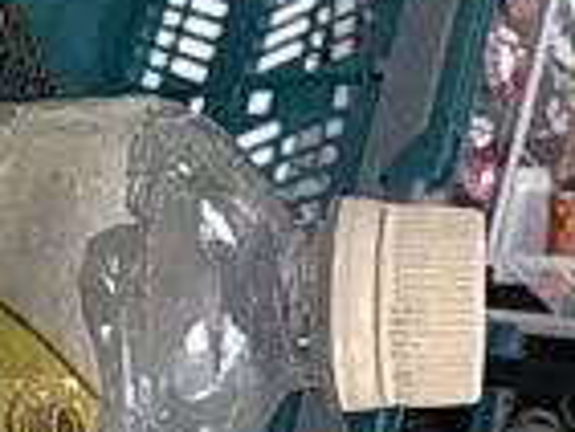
### Tell me how far into the scene the spot at pixel 532,197 sits, measured from the camera. Report lengths in mm.
1340

### Could you estimate how much farther the spot at pixel 519,364 is from the camera than the spot at pixel 417,50 (mm)?
989

### How far is the spot at pixel 287,152 from where the picture was taken (mm)?
417

### Report the depth value at the spot at pixel 364,417. Report lengths in mm.
333

### Judging from the image, how far is the spot at pixel 364,417 from the spot at pixel 250,50 (mm)?
210

### please estimate depth for the spot at pixel 568,26
Report lengths in mm.
1392

### What depth would a depth sensor at the camera report for the spot at pixel 250,50 (mm)?
461

